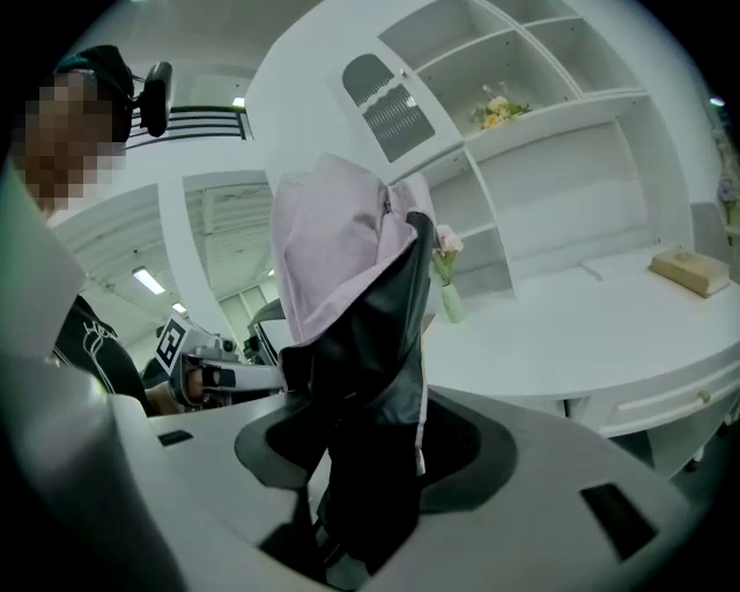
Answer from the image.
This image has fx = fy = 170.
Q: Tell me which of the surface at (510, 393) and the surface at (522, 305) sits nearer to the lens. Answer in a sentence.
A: From the camera's viewpoint, the closer of the surface at (510, 393) and the surface at (522, 305) is the surface at (510, 393).
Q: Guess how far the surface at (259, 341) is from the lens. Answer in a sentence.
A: The depth at the surface at (259, 341) is 78.4 centimetres.
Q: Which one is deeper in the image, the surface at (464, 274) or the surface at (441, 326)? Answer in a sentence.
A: Between the surface at (441, 326) and the surface at (464, 274), the object deeper in the scene is the surface at (464, 274).
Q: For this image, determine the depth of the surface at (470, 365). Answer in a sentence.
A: The surface at (470, 365) appears at a camera distance of 34.8 centimetres.
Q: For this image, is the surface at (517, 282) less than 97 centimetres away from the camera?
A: yep
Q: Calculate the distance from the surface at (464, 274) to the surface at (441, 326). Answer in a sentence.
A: From the surface at (464, 274) to the surface at (441, 326) it is 35.8 centimetres.
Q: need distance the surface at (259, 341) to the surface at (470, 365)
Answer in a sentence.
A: The vector from the surface at (259, 341) to the surface at (470, 365) has a length of 90.3 centimetres.
